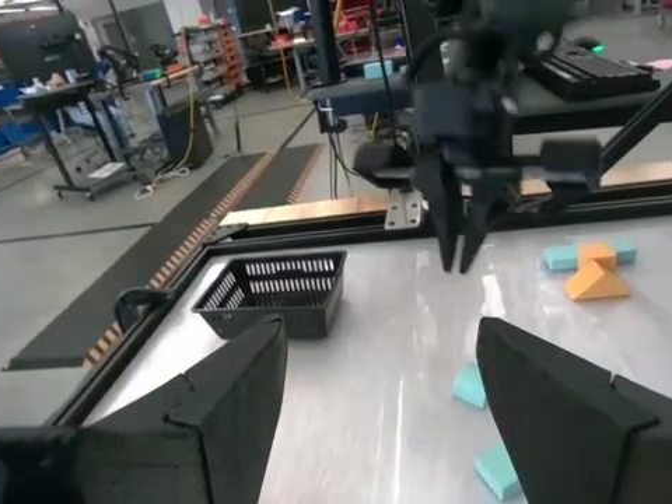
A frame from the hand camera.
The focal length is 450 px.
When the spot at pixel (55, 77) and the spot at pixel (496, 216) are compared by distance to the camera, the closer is the spot at pixel (496, 216).
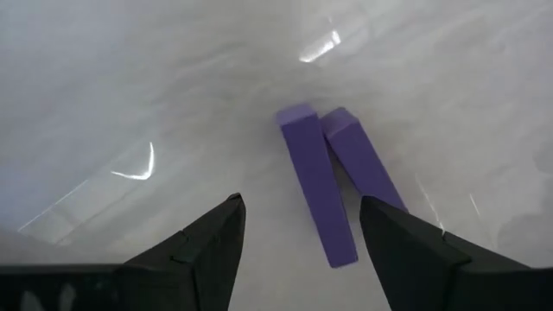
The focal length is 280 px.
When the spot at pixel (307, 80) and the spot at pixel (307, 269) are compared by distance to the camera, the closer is the spot at pixel (307, 80).
